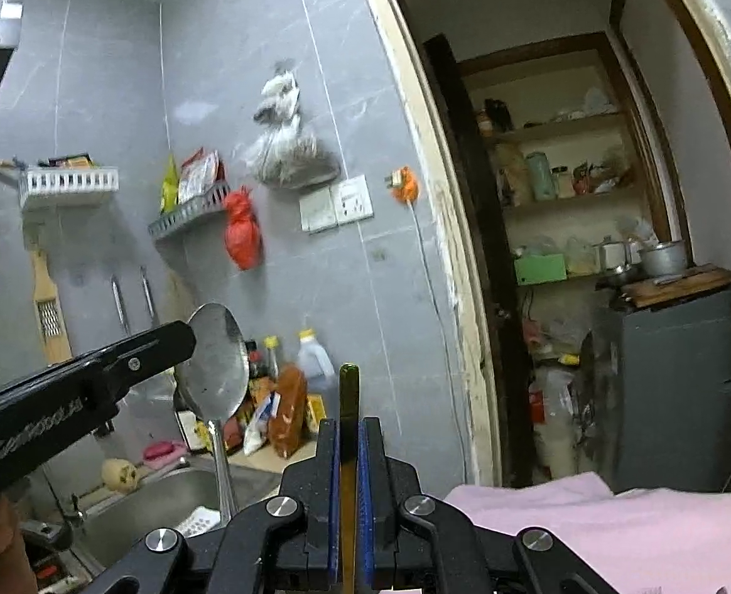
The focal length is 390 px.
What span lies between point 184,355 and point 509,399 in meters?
1.52

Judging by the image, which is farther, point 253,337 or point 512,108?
point 512,108

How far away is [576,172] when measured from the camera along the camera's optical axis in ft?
5.48

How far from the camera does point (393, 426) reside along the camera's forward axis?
82.4 cm

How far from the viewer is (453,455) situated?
0.77 meters

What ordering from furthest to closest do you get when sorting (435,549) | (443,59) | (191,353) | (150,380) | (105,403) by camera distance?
1. (443,59)
2. (150,380)
3. (191,353)
4. (105,403)
5. (435,549)

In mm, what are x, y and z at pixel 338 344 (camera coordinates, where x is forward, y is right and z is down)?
(857, -59, 105)

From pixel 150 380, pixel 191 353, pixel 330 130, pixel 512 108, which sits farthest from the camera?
pixel 512 108

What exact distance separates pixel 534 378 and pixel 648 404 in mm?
760

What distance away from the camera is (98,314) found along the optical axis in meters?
0.79

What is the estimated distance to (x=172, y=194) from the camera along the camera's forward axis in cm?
90.3

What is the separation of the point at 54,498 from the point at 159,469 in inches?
12.01

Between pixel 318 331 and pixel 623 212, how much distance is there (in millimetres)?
1675

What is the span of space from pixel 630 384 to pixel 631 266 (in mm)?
499

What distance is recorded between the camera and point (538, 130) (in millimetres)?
1687

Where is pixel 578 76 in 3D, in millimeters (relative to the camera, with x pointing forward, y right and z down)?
(1569, 1134, -1188)

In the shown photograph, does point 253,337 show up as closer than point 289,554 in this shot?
No

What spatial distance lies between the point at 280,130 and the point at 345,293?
37.9cm

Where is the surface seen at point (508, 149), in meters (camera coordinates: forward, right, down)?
(1.789, 0.738, -0.764)

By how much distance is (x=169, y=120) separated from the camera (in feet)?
3.35

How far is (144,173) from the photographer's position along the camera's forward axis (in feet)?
3.13

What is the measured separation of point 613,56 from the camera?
4.354 feet
